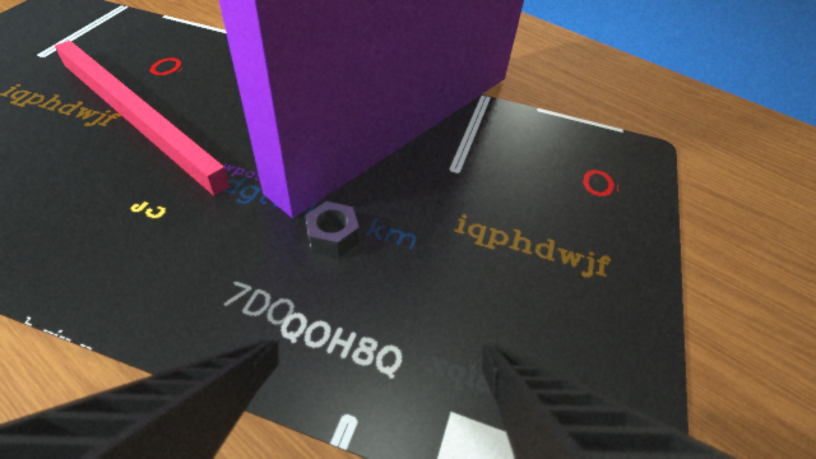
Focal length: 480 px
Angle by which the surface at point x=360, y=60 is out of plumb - 0°
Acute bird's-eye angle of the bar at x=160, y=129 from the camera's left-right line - 42°
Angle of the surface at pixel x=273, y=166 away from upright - 0°
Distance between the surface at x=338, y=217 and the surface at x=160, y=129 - 4.9 in
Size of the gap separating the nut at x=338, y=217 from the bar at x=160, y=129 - 2.3 in
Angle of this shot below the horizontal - 49°
